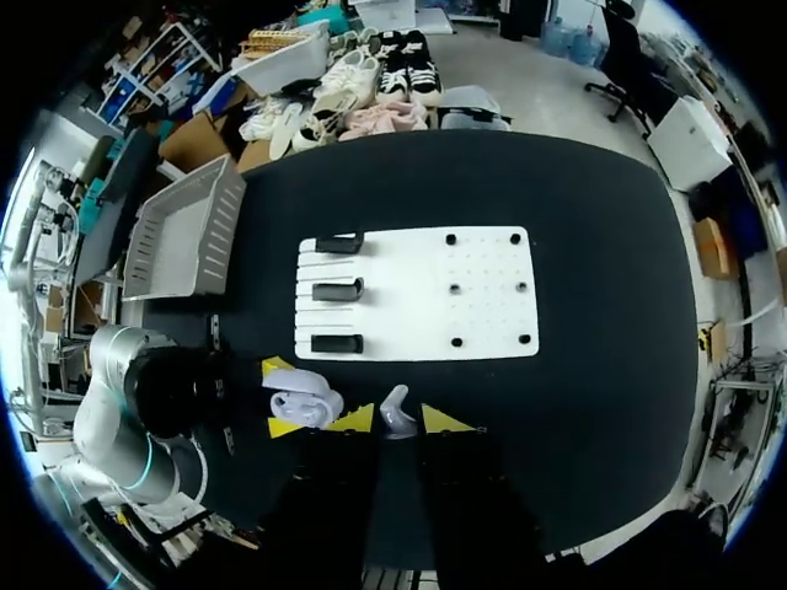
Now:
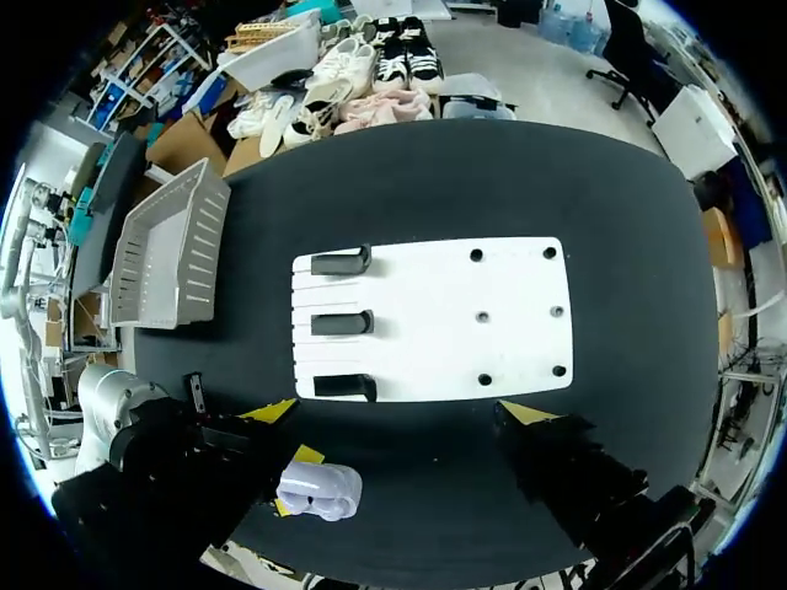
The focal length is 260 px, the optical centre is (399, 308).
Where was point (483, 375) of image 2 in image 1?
[456, 338]
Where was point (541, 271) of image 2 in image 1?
[507, 253]
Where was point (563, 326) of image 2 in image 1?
[528, 300]
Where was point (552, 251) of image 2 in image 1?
[517, 237]
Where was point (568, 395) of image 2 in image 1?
[534, 362]
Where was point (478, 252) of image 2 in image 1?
[453, 237]
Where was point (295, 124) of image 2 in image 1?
[303, 130]
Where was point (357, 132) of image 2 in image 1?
[359, 139]
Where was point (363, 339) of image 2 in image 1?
[355, 307]
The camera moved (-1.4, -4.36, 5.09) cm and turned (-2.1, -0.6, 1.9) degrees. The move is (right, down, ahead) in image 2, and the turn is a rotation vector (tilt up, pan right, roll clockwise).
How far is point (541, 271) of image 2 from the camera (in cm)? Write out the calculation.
In image 1: (507, 253)
Lens distortion: too large to triangulate
Estimated depth ≈ 23.6 cm
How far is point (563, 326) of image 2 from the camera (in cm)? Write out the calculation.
In image 1: (528, 300)
Lens distortion: too large to triangulate
Estimated depth ≈ 22.8 cm
